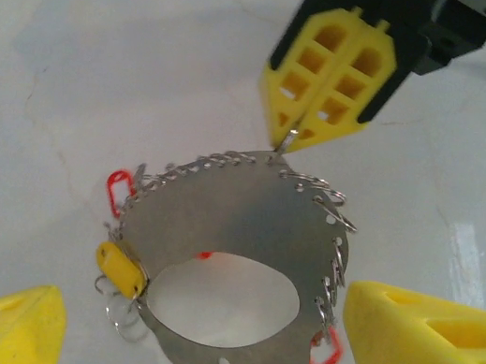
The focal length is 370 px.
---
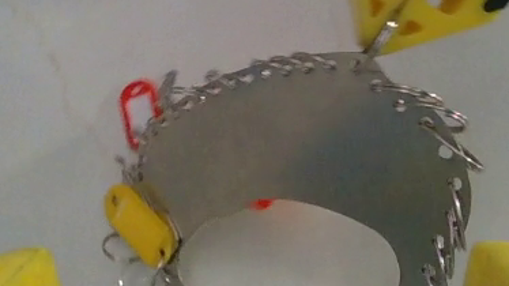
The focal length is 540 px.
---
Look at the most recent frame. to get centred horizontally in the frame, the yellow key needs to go right.
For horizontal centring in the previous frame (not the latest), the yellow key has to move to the right.
